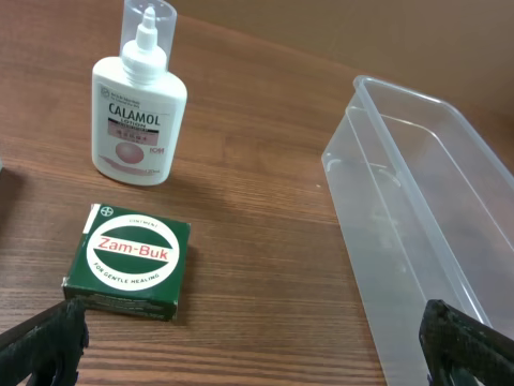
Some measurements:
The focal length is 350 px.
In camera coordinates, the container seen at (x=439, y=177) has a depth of 375 millimeters.
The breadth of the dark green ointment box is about 64 millimeters.
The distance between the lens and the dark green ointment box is 205 millimeters.
